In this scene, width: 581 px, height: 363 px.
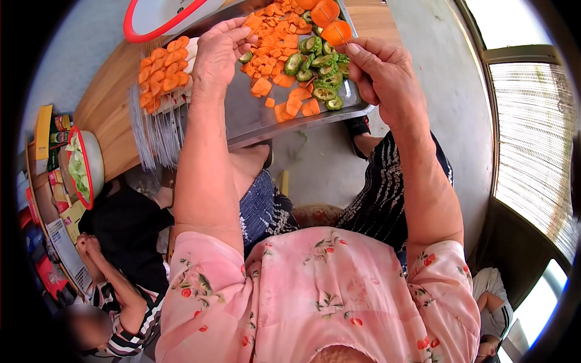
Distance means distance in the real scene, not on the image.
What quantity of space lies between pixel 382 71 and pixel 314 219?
0.368 meters

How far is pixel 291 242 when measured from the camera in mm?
311

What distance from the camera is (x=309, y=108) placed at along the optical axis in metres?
0.352

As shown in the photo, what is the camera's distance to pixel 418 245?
0.232 m

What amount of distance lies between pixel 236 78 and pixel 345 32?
26.7 centimetres

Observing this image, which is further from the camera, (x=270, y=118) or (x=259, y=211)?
(x=270, y=118)

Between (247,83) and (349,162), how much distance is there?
0.488m

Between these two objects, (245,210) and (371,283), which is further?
(245,210)

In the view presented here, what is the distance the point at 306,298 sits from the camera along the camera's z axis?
205 millimetres

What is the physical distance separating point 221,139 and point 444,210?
30.4 centimetres

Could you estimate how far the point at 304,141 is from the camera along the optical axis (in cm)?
68.4

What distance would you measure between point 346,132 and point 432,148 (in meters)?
0.500

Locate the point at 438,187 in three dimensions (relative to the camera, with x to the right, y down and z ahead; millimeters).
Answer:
(169, 11, 186)

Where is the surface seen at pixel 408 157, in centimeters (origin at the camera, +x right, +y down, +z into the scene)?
(12.6, -2.5, 19.4)

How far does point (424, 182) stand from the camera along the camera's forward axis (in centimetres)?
18.9

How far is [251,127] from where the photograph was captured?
0.382 metres

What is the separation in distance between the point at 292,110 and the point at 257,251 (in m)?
0.272

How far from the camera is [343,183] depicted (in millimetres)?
736

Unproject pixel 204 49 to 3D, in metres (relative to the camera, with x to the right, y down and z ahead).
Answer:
(-0.123, -0.162, 0.170)

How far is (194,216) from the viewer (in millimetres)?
196
